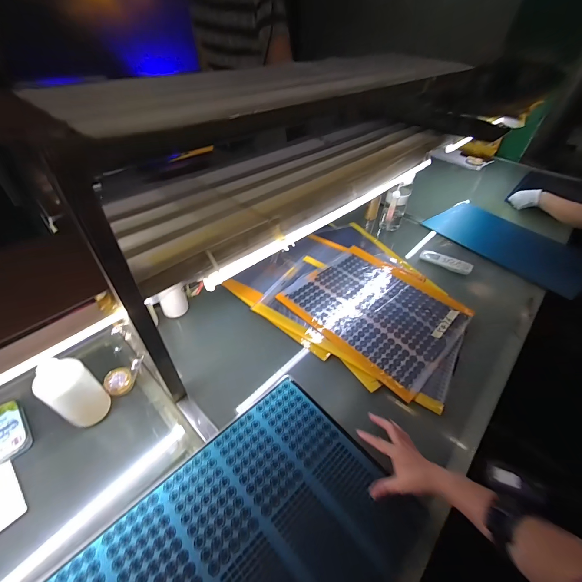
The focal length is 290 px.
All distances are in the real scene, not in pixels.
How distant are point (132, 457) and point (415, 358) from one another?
0.707m

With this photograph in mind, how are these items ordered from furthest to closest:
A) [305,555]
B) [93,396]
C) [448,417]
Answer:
[448,417] > [93,396] > [305,555]

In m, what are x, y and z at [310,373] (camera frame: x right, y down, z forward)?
(0.045, 0.192, 0.676)

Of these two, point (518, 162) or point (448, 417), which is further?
point (518, 162)

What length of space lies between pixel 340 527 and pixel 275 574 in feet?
0.401

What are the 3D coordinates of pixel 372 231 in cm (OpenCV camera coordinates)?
(36.1, -26.3, 127.5)

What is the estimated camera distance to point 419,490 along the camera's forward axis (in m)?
0.479

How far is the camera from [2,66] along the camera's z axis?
1.361 metres

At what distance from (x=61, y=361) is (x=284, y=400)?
0.416 metres

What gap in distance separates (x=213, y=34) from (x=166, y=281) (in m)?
1.195

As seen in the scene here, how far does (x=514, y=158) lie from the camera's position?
2013 millimetres

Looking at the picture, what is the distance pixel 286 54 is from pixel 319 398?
1210mm

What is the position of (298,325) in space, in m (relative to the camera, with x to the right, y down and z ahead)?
(0.020, 0.092, 0.771)

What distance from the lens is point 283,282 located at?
88.0 cm

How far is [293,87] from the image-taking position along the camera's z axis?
29.80 inches

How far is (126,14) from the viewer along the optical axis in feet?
6.523

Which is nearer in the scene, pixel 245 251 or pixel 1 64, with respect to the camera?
pixel 245 251

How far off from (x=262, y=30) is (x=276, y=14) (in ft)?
0.209

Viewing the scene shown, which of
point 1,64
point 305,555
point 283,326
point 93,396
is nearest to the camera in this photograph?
point 305,555

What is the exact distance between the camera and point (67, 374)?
0.491 metres

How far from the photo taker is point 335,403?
63.1 cm

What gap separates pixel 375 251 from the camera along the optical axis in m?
1.113

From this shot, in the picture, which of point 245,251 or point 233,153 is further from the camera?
point 233,153
